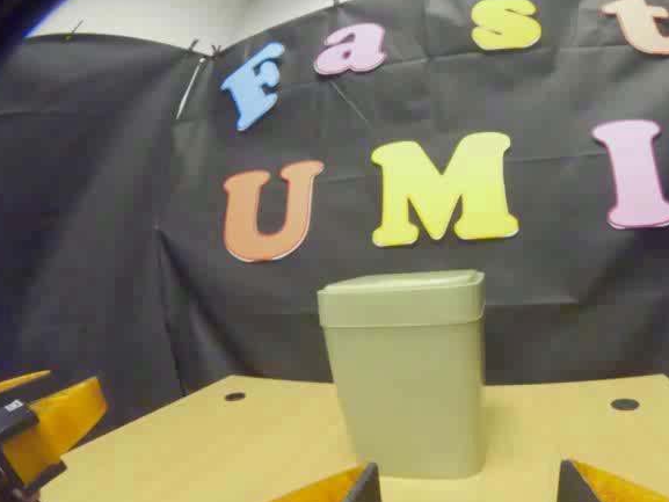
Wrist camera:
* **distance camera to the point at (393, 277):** 0.606 m
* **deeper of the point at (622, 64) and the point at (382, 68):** the point at (382, 68)
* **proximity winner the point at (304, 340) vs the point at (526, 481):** the point at (526, 481)
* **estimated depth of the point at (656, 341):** 0.552 m
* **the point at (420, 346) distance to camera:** 0.402 m
